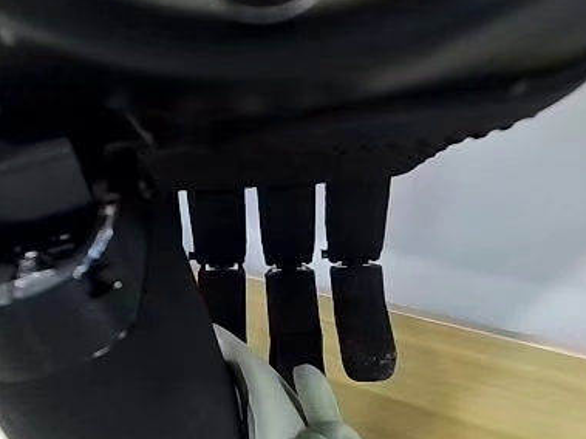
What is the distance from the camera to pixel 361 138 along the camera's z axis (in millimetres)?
70

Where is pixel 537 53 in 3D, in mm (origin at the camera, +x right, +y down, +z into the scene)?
(26, -18, 59)

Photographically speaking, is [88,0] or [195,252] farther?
[195,252]

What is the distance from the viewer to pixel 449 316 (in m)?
0.253

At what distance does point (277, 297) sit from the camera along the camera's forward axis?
148mm

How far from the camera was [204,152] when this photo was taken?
6.7 cm

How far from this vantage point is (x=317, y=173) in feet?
0.256

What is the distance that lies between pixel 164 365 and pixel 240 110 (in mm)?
36

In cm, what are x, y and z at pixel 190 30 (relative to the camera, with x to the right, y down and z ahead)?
(-1.1, -2.0, 5.4)

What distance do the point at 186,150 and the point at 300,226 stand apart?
0.077 meters

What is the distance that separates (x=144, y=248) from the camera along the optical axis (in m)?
0.060

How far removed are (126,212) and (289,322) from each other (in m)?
0.092

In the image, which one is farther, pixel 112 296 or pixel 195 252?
pixel 195 252

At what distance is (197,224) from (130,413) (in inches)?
3.03

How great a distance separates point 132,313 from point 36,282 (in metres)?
0.012

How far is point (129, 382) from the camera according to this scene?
0.194ft

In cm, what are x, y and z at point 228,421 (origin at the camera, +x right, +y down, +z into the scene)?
(-1.0, 3.2, 7.2)

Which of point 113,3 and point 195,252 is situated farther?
point 195,252

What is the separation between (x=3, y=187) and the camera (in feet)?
0.182

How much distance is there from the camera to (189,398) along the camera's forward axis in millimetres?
66

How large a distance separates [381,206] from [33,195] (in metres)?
0.099
